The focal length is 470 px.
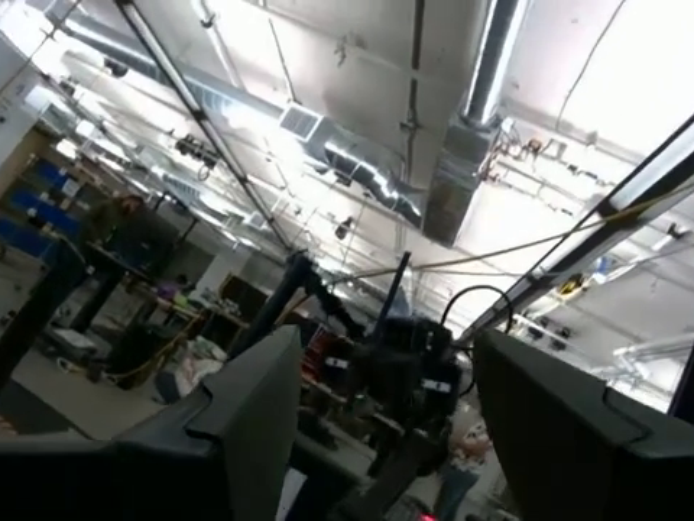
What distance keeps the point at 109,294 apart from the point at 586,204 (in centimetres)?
432.2

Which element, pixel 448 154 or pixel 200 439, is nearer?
pixel 200 439

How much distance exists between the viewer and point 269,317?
4.137 ft

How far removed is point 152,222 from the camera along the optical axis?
468.5 cm

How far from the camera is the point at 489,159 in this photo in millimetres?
3289

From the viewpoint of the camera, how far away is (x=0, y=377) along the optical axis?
2.38 meters

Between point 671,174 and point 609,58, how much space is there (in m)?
0.86

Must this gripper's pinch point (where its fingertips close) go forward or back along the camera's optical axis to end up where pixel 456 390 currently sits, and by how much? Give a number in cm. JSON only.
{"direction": "forward", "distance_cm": 44.7}

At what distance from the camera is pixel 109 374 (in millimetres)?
4158

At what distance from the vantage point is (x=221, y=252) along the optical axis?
16.620ft

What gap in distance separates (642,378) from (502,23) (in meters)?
3.67

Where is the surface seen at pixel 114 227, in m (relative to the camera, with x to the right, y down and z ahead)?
(-2.255, -0.316, 4.531)

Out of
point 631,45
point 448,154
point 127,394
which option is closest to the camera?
point 631,45

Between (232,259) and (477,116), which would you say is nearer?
(477,116)

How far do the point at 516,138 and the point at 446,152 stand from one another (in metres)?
0.47

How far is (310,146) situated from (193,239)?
1.80 meters

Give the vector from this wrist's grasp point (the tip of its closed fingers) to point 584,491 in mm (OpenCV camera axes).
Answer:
(23, 12, -45)

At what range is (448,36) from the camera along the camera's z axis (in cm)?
267.6

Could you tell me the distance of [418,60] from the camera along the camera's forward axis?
9.697ft

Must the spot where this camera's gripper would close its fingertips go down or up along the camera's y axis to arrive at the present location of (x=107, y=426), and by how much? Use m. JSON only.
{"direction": "down", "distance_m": 1.148}

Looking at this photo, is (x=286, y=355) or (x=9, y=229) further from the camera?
(x=9, y=229)

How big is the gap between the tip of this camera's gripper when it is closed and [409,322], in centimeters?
51.6

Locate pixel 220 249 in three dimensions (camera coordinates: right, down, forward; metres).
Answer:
(-1.376, -0.117, 5.093)

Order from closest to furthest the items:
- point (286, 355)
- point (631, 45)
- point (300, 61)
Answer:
point (286, 355) < point (631, 45) < point (300, 61)

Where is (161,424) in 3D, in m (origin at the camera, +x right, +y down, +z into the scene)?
(-0.025, 0.022, 0.062)

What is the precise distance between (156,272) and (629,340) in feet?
15.29

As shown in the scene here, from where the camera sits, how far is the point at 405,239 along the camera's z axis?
16.542 feet
